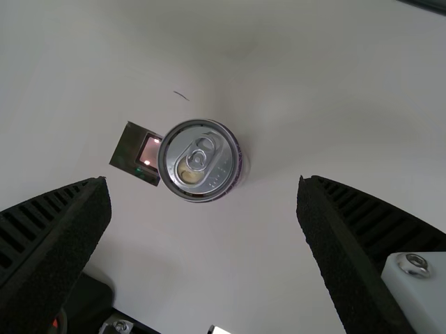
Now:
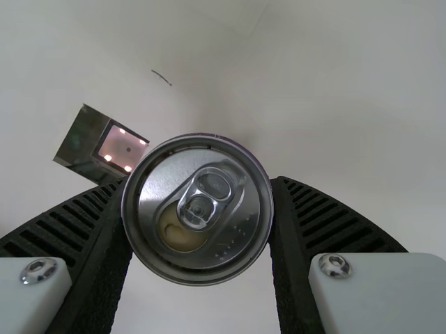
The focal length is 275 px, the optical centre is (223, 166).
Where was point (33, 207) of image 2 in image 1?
hidden
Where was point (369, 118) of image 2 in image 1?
[346, 108]
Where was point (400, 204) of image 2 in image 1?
[382, 176]
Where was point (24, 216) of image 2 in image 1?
hidden
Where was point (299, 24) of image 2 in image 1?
[281, 43]
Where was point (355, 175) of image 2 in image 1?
[340, 154]
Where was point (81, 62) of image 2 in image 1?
[125, 92]
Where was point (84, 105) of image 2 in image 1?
[129, 122]
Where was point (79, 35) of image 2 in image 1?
[122, 74]
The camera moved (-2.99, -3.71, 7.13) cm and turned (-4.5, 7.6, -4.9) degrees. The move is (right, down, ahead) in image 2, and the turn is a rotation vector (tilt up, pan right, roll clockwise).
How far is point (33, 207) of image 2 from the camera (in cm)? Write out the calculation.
In image 1: hidden, so can't triangulate
Depth ≈ 26.0 cm
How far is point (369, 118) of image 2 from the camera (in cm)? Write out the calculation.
In image 1: (346, 108)
Lens distortion: small
With the camera's turn undone = (346, 108) rotated by (4.5, -7.6, 4.9) degrees = (311, 97)
Disparity in x = 311 − 369 = -58 px
Pixels from centre = 311 − 223 = 88 px
Depth = (focal length × move right − pixels from centre × move ahead) ÷ disparity = (275 × (-2.99) − 88 × 7.13) ÷ (-58) = (-822.25 − 627.44) ÷ (-58) = -1449.69 ÷ (-58) = 25.0 cm
